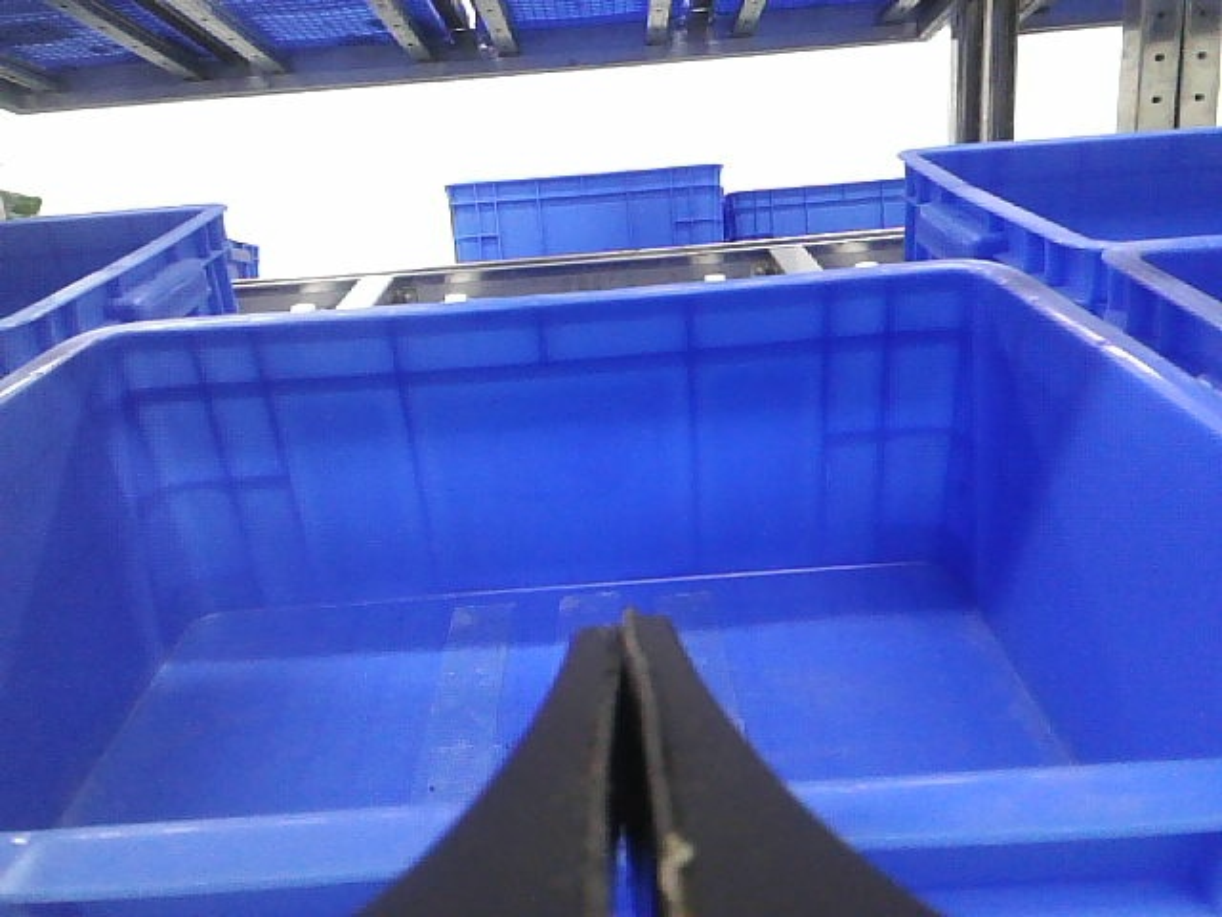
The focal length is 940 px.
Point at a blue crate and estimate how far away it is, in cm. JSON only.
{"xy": [655, 209], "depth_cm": 148.0}
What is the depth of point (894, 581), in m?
0.48
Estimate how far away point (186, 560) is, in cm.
48.3
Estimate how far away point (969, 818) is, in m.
0.17
